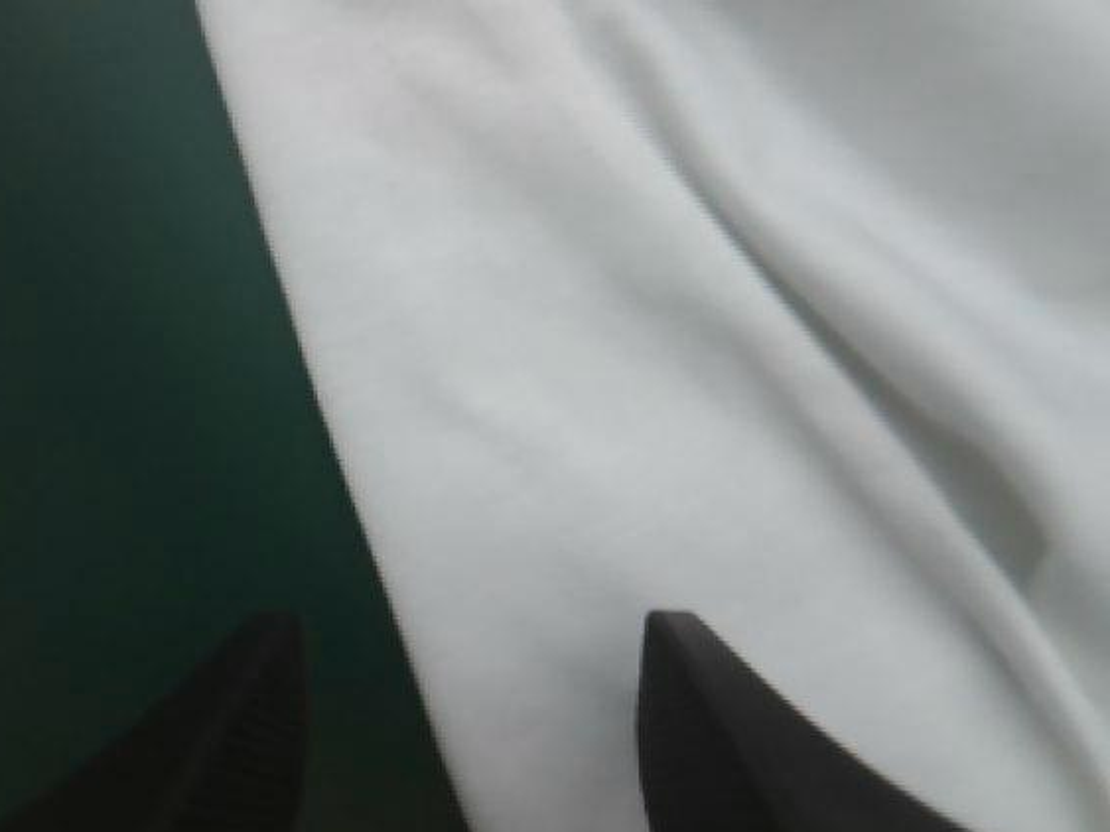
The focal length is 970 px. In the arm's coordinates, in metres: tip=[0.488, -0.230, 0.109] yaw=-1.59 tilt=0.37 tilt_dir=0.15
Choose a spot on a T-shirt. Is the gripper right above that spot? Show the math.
T-shirt: at (677, 395)
Spot straight below the gripper: (490, 647)
Error right in the picture ≈ 0.027 m
Error up in the picture ≈ 0.036 m
Picture right, in the arm's axes = (cos(yaw), sin(yaw)) = (cos(-1.59), sin(-1.59)) = (-0.019, -1.000)
Picture up, in the arm's axes = (-sin(yaw), cos(yaw)) = (1.000, -0.019)
Move = error right × picture right + error up × picture up = 0.027 × (-0.019, -1.000) + 0.036 × (1.000, -0.019) = (0.035, -0.028) m
Goal = tip + move = (0.488, -0.230) + (0.035, -0.028) = (0.523, -0.258) m
Distance to move = √(0.035² + (-0.028)²) = 0.045 m
Lined up (within 0.02 m)? 0.045 ≥ 0.02, so no
